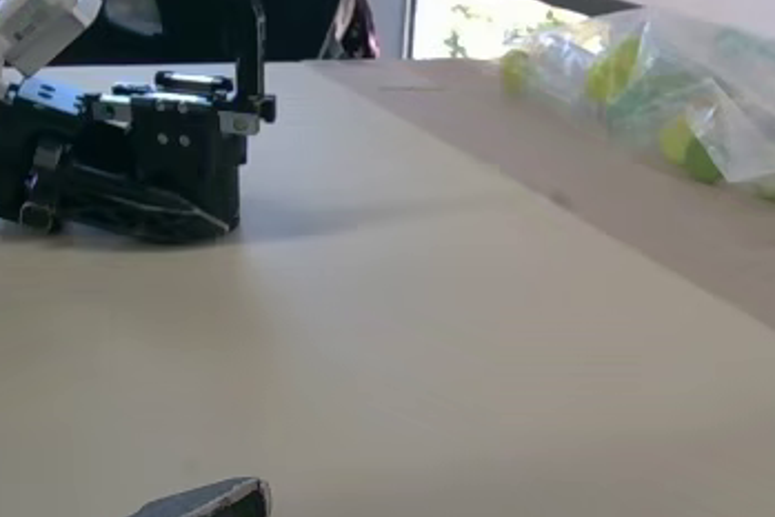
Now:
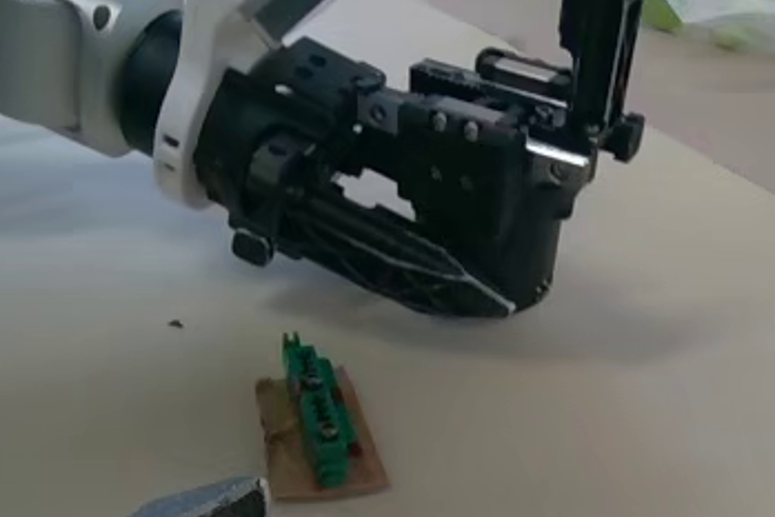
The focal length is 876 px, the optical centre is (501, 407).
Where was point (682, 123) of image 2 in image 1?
[729, 281]
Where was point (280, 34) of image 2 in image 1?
moved
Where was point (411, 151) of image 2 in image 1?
moved
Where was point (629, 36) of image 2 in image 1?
moved
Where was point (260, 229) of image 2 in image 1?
moved
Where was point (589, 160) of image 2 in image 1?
moved
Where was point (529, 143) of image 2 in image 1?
moved
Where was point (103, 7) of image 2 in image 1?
moved
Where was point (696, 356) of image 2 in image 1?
out of view
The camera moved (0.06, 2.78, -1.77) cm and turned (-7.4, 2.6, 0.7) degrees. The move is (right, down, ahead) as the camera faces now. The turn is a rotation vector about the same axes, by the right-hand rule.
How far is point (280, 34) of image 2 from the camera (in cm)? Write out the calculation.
In image 1: it moved, so can't triangulate
Depth ≈ 25.6 cm
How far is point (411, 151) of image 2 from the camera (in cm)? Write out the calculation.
In image 1: it moved, so can't triangulate
Depth ≈ 26.3 cm
